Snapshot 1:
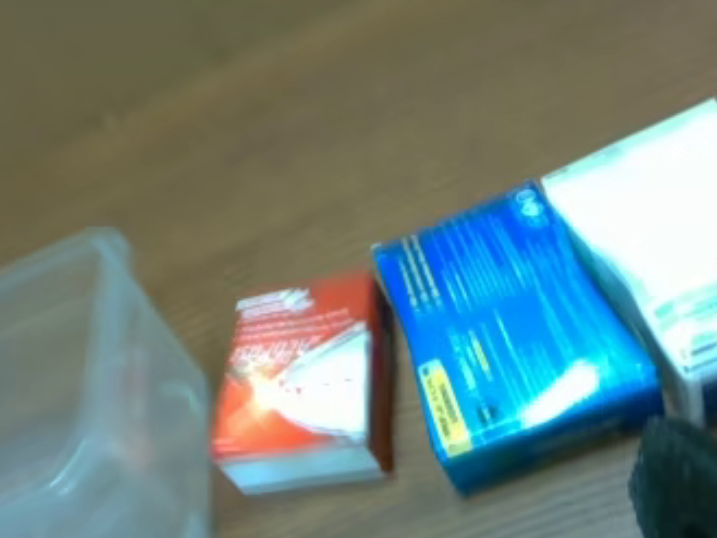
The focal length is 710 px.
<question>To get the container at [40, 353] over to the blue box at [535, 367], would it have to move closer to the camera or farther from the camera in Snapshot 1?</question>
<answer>Closer</answer>
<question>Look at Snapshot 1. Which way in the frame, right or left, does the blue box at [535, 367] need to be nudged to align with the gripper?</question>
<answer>Left</answer>
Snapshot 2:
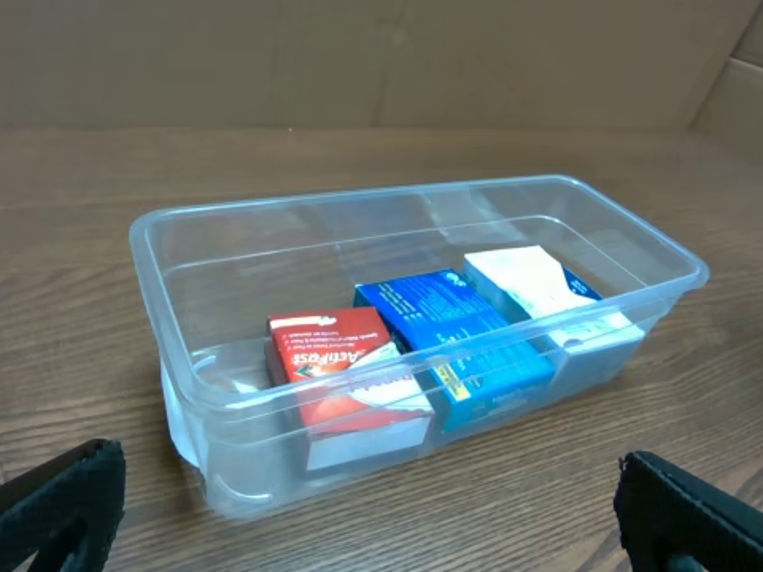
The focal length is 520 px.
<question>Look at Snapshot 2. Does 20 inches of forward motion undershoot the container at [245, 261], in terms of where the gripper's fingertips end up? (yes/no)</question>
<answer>No</answer>
